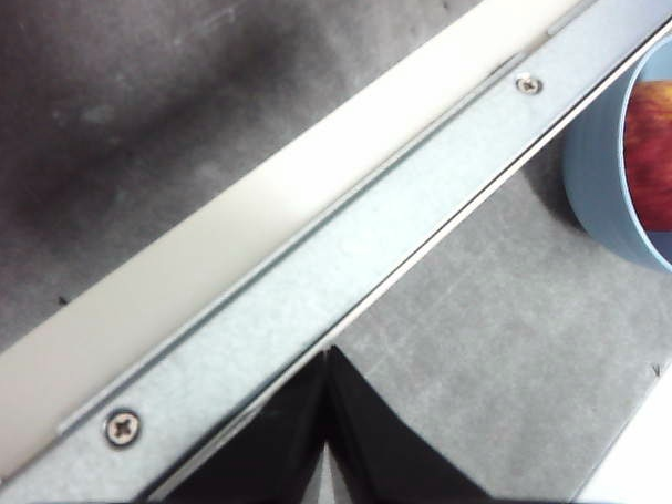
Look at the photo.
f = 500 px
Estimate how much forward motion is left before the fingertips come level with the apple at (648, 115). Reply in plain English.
Along the gripper's pointing direction, the apple lies ahead of the fingertips by 13 centimeters.
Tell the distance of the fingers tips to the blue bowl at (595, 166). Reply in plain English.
The separation between the fingertips and the blue bowl measures 19 centimeters.
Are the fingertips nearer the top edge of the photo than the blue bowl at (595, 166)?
No.
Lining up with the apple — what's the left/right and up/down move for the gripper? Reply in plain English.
The planar move that aligns the end effector with the apple is 15 centimeters right and 4 centimeters up.
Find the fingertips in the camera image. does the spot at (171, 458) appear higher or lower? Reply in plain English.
The spot at (171, 458) is lower in the camera image.
